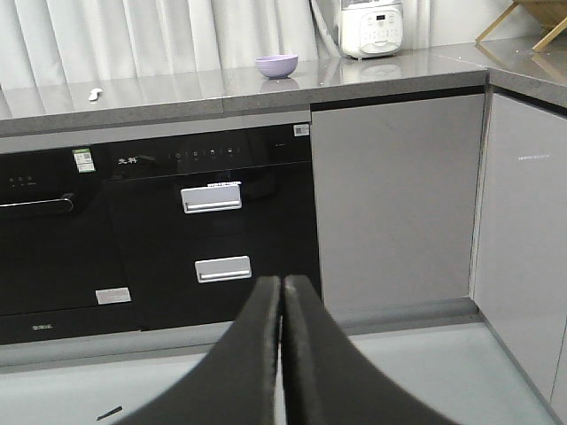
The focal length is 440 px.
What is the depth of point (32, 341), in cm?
142.3
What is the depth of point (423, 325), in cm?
146.5
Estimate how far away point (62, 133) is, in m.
1.15
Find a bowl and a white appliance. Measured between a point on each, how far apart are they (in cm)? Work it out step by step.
Bowl: at (276, 65), depth: about 128.2 cm
White appliance: at (370, 27), depth: about 147.0 cm
Gap across the image: about 35.8 cm
Depth gap = 147.0 - 128.2 = 18.8 cm
Total distance = sqrt(gap across the image^2 + depth gap^2) = sqrt(35.8^2 + 18.8^2) = 40.4 cm
